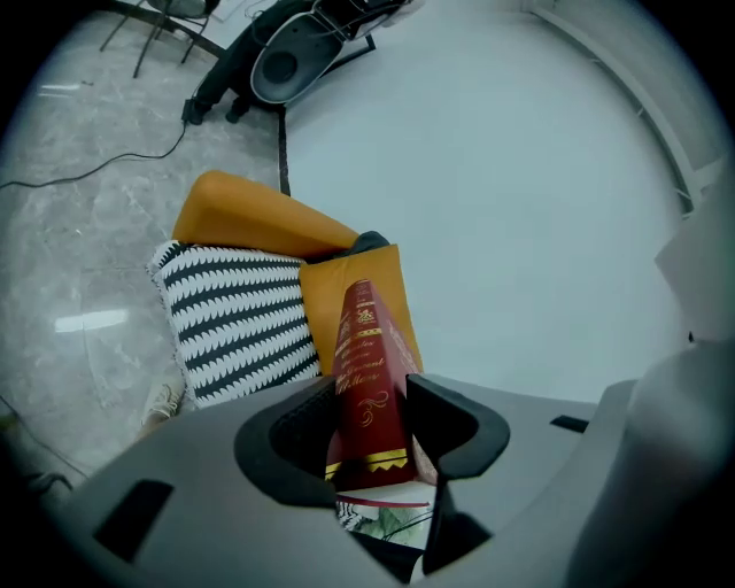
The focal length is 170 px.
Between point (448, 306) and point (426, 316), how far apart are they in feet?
0.34

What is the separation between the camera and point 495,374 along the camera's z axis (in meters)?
0.63

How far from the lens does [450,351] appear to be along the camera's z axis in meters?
0.70

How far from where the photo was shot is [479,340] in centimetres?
65.1

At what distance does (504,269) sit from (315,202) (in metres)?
0.99

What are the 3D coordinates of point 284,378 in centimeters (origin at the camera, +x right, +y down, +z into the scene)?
(-22.8, 23.1, 41.4)

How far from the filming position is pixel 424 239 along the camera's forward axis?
0.70 meters

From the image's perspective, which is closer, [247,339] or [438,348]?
[247,339]

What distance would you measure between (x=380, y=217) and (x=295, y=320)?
22.60 inches

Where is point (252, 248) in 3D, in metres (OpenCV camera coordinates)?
(-0.328, -0.126, 0.428)

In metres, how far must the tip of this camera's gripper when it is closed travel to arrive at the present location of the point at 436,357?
0.73

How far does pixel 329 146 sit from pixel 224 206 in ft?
2.96

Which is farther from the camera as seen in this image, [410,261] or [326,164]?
[326,164]

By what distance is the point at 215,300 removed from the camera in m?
0.31

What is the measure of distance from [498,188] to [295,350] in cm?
96.4

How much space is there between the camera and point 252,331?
1.223 ft

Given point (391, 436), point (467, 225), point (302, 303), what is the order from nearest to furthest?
point (391, 436)
point (302, 303)
point (467, 225)

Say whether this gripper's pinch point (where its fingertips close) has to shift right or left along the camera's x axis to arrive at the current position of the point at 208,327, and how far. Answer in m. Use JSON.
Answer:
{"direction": "left", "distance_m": 0.349}

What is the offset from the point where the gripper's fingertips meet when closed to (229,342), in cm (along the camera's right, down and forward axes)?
(-31.7, 5.7, 20.6)

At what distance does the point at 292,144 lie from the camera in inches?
36.31

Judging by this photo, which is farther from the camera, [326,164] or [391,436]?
[326,164]

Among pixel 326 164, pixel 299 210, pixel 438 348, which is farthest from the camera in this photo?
pixel 326 164

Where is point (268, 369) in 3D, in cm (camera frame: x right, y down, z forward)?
(-25.4, 19.3, 38.3)

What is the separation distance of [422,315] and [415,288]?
4.72 inches

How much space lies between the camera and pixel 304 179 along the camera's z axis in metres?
0.90

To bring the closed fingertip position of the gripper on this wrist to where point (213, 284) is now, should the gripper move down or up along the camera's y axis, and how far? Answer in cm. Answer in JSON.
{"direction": "up", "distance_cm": 7.4}

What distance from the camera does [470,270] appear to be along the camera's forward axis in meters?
0.64
